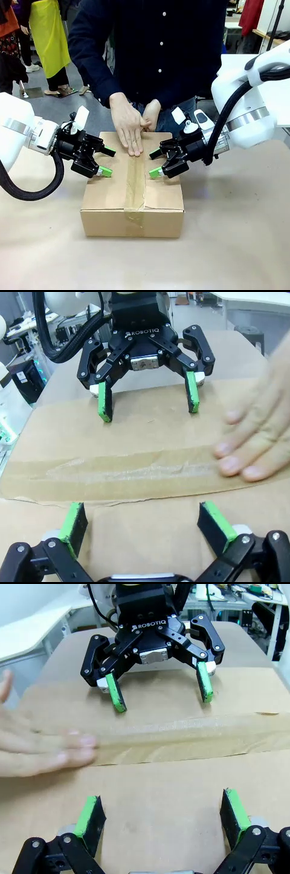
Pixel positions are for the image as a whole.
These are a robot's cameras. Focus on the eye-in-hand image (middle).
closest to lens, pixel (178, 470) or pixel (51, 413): pixel (178, 470)
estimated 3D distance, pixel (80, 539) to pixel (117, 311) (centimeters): 21
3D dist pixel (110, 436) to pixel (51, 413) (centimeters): 11
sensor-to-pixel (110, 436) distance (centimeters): 20
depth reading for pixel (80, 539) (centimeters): 12
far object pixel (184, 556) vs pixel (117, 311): pixel (117, 311)
